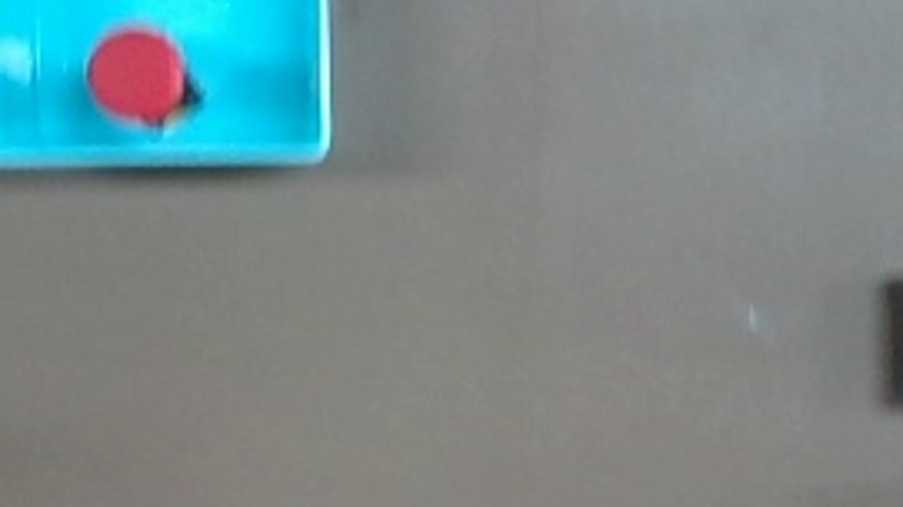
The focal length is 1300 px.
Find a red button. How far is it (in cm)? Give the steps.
Pixel: (131, 75)
Opposite edges: (88, 76), (184, 76)
Size in the image = 184 - 88 = 96 px
Physical size ~ 3.9 cm
Distance = focal length * physical size / size in the image = 1300 * 3.9 / 96 = 52.8 cm
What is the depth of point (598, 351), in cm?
60.0
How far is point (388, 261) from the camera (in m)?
0.596
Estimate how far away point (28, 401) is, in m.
0.605
